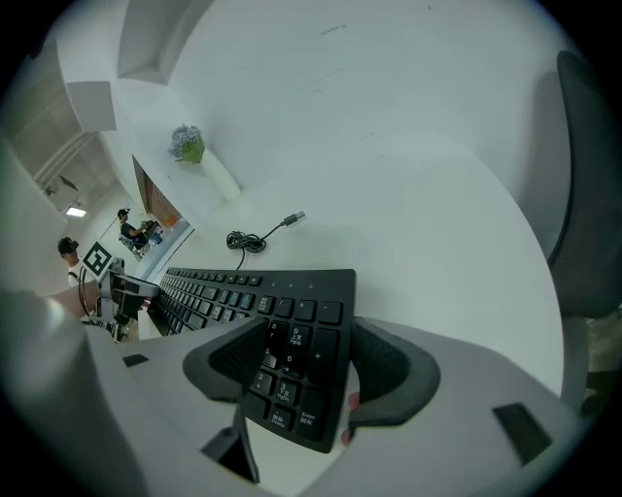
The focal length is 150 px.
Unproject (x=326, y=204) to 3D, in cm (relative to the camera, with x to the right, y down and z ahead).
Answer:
(2.3, -6.1, 21.6)

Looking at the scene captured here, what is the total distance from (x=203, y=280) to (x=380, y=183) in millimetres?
278

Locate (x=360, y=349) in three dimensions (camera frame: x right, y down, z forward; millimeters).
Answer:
(34, 73, 86)

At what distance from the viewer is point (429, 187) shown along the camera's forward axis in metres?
0.16

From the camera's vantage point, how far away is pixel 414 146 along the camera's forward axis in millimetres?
221

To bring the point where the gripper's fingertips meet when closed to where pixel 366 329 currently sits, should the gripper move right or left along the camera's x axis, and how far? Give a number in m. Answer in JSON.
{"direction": "right", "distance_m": 0.042}

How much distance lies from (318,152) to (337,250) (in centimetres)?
29.0

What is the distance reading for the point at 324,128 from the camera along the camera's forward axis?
272mm

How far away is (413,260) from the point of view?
0.369ft

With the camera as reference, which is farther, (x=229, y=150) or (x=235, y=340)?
(x=229, y=150)

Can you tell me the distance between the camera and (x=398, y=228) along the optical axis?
0.455 ft

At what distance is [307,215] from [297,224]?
22 mm

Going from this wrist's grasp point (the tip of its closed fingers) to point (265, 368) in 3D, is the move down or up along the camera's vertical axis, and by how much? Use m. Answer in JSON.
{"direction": "down", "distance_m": 0.048}

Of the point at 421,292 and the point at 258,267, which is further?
the point at 258,267

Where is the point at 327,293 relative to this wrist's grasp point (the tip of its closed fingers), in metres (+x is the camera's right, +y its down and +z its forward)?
(0.019, -0.015, 0.003)

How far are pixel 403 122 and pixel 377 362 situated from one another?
35.1 cm

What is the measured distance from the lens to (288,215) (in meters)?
0.23

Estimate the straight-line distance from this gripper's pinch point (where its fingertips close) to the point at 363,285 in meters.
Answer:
0.06

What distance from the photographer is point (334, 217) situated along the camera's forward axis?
18.7 centimetres

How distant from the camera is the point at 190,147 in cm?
31.5

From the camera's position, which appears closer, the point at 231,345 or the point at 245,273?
the point at 231,345

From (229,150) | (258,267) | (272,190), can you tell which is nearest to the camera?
(258,267)

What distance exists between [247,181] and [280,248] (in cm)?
44.2

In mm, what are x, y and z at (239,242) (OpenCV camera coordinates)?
(-109, -4, 211)

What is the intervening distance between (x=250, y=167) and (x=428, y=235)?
1.711 ft

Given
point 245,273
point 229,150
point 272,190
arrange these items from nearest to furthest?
1. point 245,273
2. point 272,190
3. point 229,150

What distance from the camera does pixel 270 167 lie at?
0.41 m
